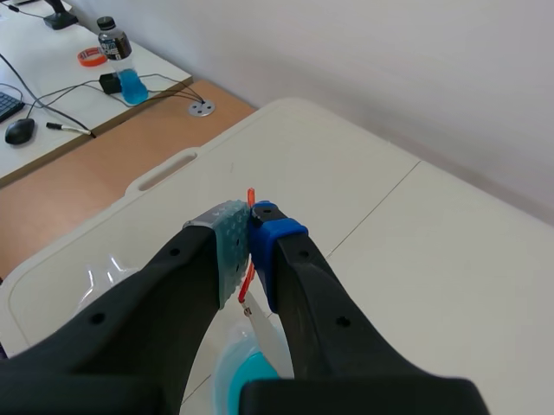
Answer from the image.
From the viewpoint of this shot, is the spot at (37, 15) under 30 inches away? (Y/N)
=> N
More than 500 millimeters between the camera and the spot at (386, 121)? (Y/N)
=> Y
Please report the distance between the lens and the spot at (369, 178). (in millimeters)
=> roughly 485 millimeters
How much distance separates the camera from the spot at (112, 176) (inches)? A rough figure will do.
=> roughly 32 inches
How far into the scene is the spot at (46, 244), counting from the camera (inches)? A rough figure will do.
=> roughly 27 inches
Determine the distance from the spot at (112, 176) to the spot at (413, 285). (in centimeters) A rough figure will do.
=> roughly 72 centimeters
